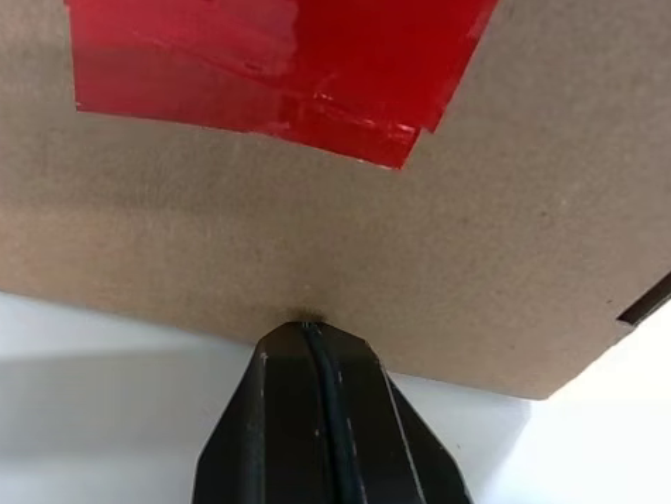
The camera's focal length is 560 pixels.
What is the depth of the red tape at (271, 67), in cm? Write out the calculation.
Physical size ≈ 4.4 cm
Opposite edges: (74, 67), (465, 67)
Size in the image = 465 − 74 = 391 px
Depth = focal length × physical size / size in the image = 560 × 4.4 / 391 = 6.3 cm
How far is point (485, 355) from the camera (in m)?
0.094
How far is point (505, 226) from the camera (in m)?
0.071
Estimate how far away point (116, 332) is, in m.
0.106
